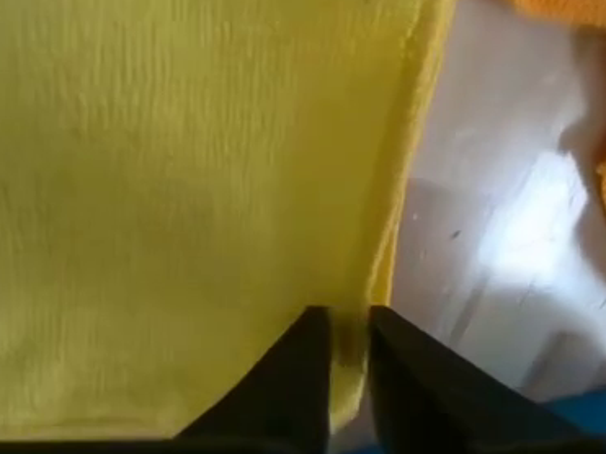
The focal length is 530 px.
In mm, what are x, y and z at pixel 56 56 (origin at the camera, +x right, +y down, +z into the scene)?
(-40, -28, 86)

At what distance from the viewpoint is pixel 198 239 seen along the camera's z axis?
0.366ft

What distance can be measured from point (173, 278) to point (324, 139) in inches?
1.72

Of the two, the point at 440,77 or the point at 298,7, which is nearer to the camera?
the point at 298,7

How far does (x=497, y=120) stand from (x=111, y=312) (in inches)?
4.02

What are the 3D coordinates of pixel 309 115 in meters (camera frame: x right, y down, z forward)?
(0.001, -0.023, 0.110)

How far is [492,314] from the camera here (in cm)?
17.0

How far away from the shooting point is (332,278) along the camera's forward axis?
0.401 feet

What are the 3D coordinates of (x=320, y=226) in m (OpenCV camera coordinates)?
(0.004, 0.000, 0.122)

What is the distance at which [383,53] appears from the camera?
10.9cm

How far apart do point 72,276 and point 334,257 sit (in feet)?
0.184

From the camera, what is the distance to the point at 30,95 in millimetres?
87

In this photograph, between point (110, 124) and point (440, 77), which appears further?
point (440, 77)

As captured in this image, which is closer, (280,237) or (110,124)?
(110,124)

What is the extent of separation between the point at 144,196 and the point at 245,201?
0.021 m

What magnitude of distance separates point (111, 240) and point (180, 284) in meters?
0.018

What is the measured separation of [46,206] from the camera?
96mm

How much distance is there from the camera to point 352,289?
4.78 inches

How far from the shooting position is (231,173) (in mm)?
108

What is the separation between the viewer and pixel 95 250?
104 mm

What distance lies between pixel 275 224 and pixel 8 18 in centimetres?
6.2
